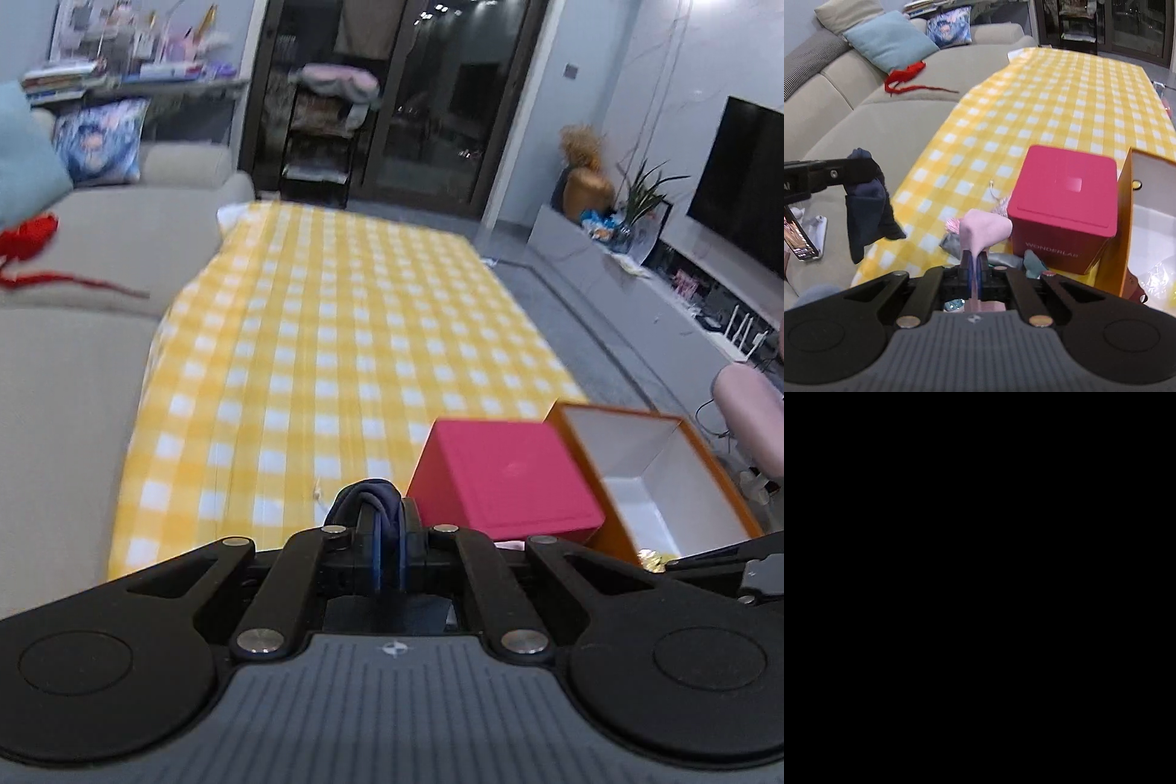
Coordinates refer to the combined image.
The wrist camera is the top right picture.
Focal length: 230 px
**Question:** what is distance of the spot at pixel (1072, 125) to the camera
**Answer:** 0.473 m

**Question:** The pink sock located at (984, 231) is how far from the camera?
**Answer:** 0.157 m

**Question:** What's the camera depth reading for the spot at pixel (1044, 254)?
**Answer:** 0.263 m

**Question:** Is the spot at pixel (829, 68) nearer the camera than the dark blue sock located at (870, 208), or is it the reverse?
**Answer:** The dark blue sock located at (870, 208)

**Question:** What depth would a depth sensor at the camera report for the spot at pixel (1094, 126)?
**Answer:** 0.460 m

